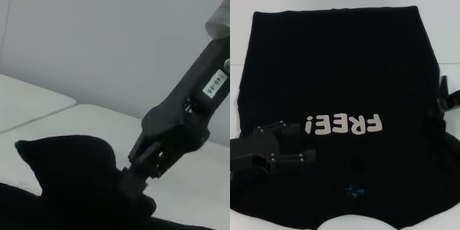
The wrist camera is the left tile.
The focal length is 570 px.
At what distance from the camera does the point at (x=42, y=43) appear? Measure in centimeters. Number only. 91.1
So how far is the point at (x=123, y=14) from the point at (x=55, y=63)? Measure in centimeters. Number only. 13.8
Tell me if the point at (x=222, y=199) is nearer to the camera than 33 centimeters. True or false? false
